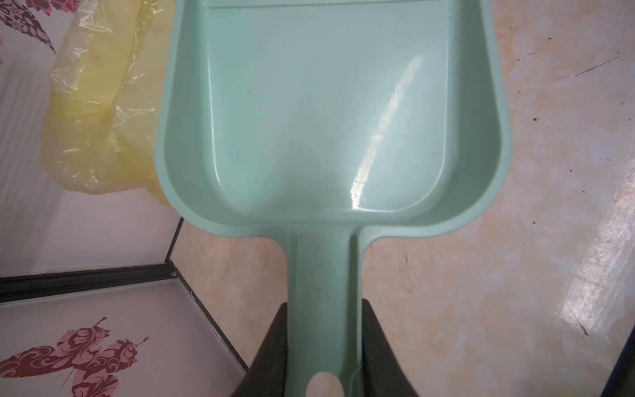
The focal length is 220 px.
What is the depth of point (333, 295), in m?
0.076
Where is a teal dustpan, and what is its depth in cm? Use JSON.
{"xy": [333, 131], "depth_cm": 11.3}
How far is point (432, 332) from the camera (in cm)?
26.5
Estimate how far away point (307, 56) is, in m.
0.115
